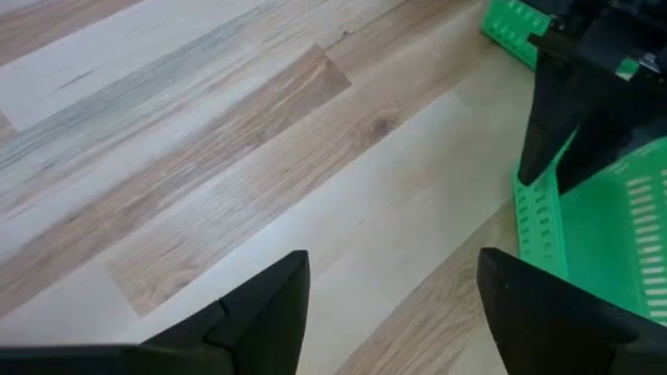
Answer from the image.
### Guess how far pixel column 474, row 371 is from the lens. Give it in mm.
236 millimetres

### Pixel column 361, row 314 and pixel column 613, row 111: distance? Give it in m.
0.180 metres

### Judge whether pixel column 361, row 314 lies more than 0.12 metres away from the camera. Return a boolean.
true

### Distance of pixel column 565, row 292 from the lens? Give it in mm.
73 millimetres

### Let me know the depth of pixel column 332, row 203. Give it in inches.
10.1 inches

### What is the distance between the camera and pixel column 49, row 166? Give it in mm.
242 millimetres

